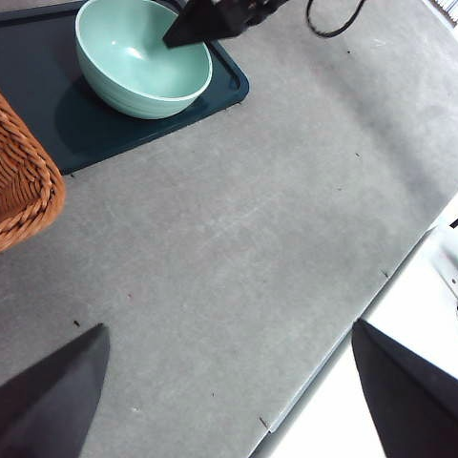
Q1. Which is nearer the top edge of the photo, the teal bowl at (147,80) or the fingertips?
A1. The teal bowl at (147,80) is closer to the top edge than the fingertips.

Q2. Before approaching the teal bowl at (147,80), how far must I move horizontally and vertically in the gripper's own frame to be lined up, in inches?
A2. You'd move 3.4 in left and 2.3 in up.

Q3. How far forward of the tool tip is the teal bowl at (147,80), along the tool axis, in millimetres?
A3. Still 350 mm.

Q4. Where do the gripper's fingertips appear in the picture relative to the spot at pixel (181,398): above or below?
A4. The gripper's fingertips appear above the spot at pixel (181,398) in the picture.

